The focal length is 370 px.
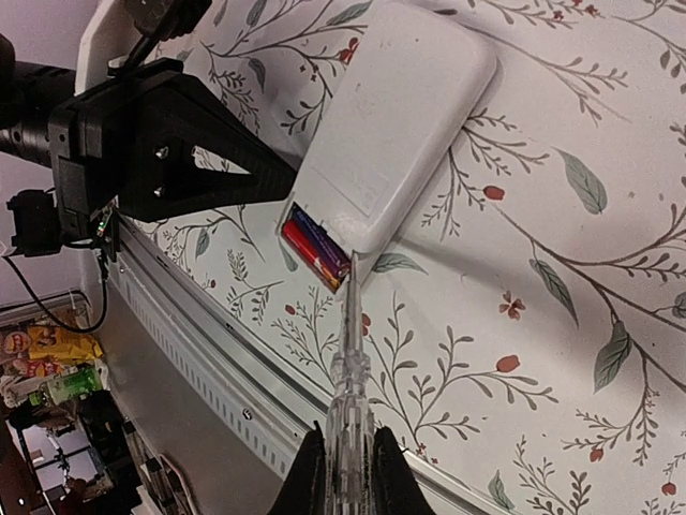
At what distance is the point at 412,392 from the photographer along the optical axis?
6.76 inches

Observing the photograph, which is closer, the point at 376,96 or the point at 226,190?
the point at 376,96

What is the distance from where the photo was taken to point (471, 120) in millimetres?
130

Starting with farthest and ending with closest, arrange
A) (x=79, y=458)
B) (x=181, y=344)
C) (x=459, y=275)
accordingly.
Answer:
(x=79, y=458) → (x=181, y=344) → (x=459, y=275)

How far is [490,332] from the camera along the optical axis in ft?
0.462

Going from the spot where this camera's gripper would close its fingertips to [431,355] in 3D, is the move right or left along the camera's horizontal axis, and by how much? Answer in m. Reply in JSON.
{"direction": "right", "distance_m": 0.038}

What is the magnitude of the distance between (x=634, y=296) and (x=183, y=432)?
1.573 ft

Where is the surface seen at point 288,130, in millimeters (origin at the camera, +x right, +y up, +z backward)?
(-30, 68, -190)

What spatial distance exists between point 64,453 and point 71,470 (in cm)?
17.0

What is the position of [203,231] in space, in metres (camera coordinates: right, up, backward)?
(-0.108, 0.019, -0.265)

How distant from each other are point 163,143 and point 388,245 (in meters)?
0.111

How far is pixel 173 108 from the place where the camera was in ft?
0.446

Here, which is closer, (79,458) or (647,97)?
(647,97)

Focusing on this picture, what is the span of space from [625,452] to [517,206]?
11.6cm

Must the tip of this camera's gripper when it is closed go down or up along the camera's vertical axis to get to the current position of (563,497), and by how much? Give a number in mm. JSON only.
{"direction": "down", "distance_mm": 62}

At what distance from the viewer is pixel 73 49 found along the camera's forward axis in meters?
0.450

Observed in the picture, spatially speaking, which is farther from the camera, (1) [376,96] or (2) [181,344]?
(2) [181,344]

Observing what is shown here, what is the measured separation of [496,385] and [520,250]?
0.060m

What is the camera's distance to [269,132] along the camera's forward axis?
0.655 ft

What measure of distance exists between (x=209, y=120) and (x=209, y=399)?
27.2 cm

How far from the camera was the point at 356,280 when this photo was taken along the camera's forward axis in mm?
137

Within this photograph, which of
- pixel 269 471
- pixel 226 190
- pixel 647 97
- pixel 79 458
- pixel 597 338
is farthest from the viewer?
pixel 79 458

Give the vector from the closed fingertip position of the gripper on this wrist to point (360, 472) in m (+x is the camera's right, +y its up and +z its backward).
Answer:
(0.002, 0.005, 0.023)

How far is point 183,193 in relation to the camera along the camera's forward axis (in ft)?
0.555

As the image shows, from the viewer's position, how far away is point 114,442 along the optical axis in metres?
2.589

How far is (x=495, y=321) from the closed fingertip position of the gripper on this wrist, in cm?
8.0

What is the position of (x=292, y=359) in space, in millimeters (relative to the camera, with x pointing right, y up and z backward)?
(-34, -67, -226)
